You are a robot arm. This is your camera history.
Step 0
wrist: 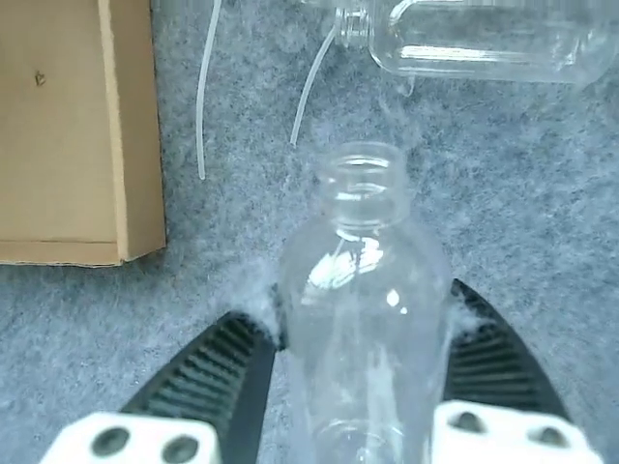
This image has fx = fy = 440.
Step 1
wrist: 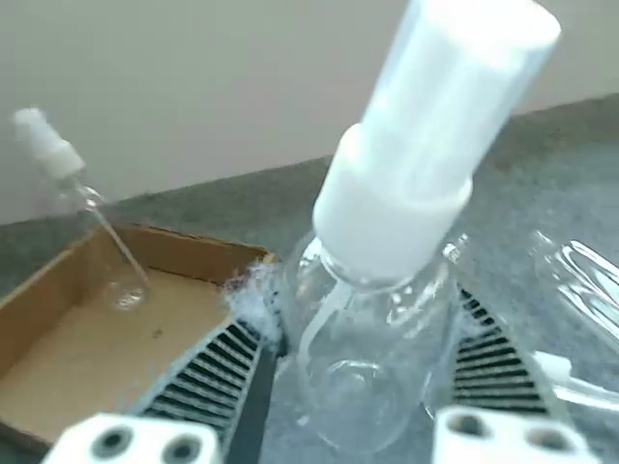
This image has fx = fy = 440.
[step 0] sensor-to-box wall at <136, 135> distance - 0.21 m
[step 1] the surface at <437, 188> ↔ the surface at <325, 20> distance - 0.40 m
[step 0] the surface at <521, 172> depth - 0.21 m
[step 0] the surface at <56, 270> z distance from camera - 0.26 m
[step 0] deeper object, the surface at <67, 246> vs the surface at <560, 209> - the surface at <67, 246>
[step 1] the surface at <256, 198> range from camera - 0.44 m
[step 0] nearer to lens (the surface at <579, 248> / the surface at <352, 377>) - the surface at <352, 377>
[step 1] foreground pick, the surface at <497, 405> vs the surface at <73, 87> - the surface at <497, 405>
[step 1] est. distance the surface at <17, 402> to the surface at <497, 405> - 0.29 m
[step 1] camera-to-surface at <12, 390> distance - 0.28 m
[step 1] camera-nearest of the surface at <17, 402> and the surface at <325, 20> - the surface at <17, 402>
